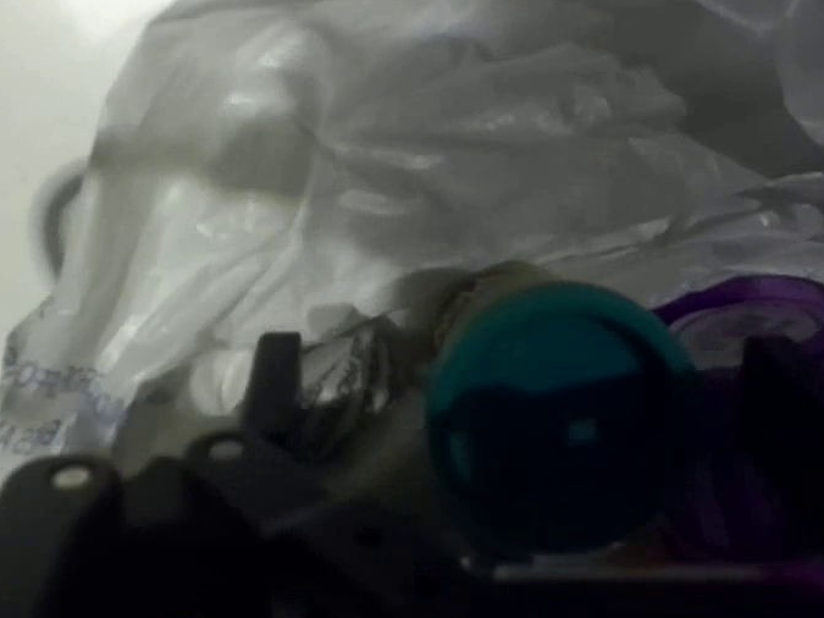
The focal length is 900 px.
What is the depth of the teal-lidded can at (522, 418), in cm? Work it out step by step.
Actual size ≈ 4.6 cm
Edges: (425, 391), (679, 462)
Size in pixels = √((679 - 425)² + (462 - 391)²) = 264 px
Depth = focal length · actual size / size in pixels = 900 · 4.6 / 264 = 15.7 cm
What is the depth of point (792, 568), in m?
0.168
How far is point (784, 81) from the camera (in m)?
0.171
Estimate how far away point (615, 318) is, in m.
0.153
